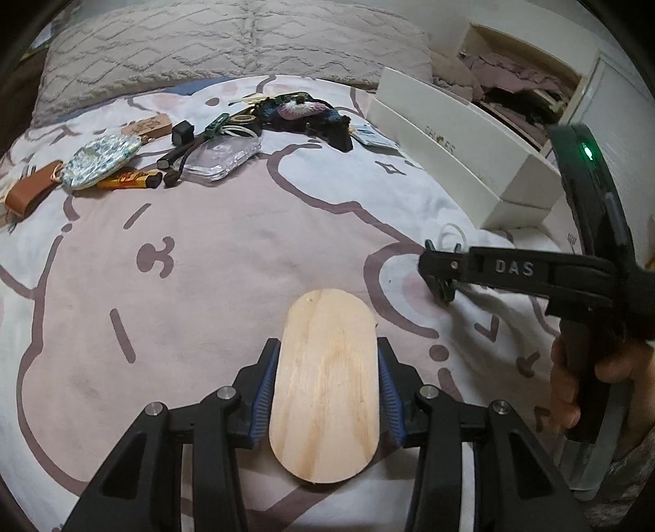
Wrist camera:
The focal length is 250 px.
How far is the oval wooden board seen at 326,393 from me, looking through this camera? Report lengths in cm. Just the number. 9.1
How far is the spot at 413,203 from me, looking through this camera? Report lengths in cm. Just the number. 23.7
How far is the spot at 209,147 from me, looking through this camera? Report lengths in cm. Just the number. 21.0
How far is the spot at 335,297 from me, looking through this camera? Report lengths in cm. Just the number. 11.9
